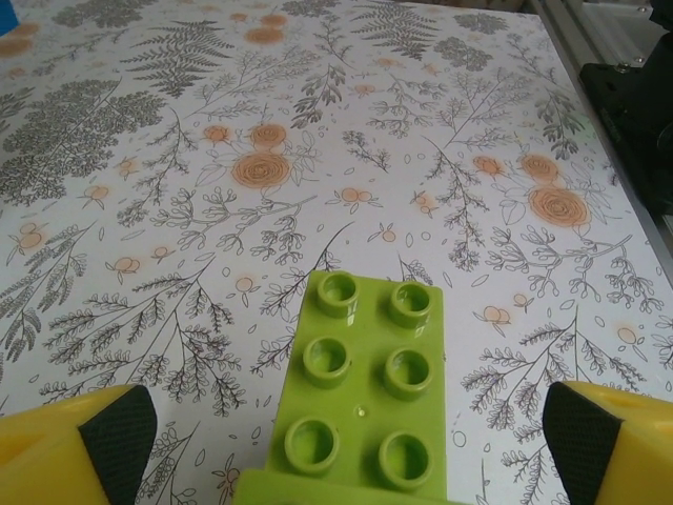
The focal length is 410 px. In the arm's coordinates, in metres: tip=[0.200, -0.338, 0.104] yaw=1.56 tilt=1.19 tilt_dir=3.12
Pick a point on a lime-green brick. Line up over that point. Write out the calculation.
Lime-green brick: at (363, 384)
Going straight down, the gripper lands at: (347, 403)
Gap right in the image ≈ 0.002 m
Gap up in the image ≈ -0.003 m
Image right, in the arm's axes = (cos(yaw), sin(yaw)) = (cos(1.56), sin(1.56)) = (0.011, 1.000)
Image up, in the arm's axes = (-sin(yaw), cos(yaw)) = (-1.000, 0.011)
Move = gap right · image right + gap up · image up = 0.002 · (0.011, 1.000) + (-0.003) · (-1.000, 0.011) = (0.003, 0.002) m
New position = tip + move = (0.200, -0.338) + (0.003, 0.002) = (0.203, -0.336) m
Distance to move = √(0.003² + 0.002²) = 0.004 m
Lined up to begin with (within 0.02 m)? 0.004 < 0.02, so yes
